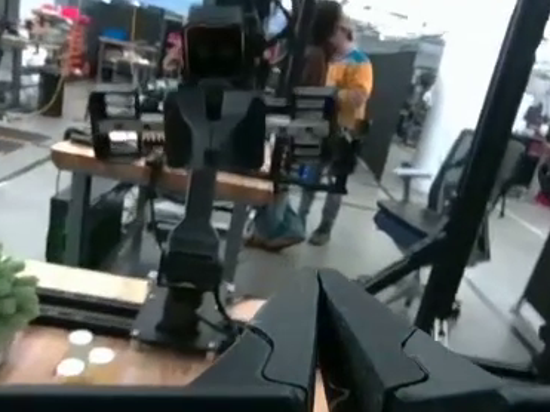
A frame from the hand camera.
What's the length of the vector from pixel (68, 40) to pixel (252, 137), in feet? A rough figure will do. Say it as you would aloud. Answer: Eighteen feet.
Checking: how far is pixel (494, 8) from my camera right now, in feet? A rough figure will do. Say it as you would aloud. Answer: Fourteen feet.
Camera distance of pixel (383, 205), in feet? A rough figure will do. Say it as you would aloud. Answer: Nine feet.
